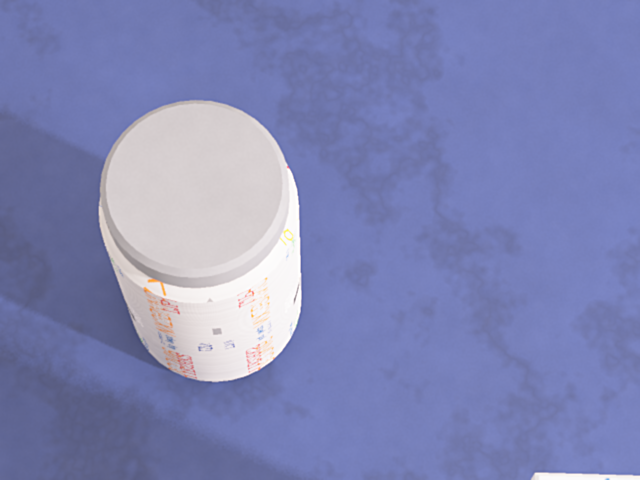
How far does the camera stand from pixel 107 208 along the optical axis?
518 mm

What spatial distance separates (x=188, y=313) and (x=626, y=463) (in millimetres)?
179

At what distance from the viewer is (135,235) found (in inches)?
20.28

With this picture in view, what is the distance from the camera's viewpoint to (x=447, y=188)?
0.652 m

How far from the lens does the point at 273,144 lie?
52.5 cm

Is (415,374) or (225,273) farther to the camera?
(415,374)

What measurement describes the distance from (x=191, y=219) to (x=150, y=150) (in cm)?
2.6

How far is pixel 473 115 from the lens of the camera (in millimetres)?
662

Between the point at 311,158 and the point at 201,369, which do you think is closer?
the point at 201,369

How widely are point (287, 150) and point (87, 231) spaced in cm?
8.1

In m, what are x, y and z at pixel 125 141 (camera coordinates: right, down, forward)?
(-0.059, -0.030, 0.525)

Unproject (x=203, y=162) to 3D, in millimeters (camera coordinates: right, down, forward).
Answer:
(-35, -23, 523)

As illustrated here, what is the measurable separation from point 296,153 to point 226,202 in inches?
5.55

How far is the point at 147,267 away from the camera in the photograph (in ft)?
1.689

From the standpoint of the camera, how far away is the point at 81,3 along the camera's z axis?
677mm

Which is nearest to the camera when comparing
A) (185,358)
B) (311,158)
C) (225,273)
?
(225,273)

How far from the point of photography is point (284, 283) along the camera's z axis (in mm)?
560

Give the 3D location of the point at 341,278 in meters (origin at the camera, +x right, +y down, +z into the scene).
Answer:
(0.008, 0.014, 0.640)

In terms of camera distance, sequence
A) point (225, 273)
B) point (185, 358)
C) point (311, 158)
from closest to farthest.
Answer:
point (225, 273) < point (185, 358) < point (311, 158)

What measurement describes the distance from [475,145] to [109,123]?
0.140m

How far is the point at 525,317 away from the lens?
0.636 meters

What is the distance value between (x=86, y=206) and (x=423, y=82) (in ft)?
0.451

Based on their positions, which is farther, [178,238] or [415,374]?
[415,374]
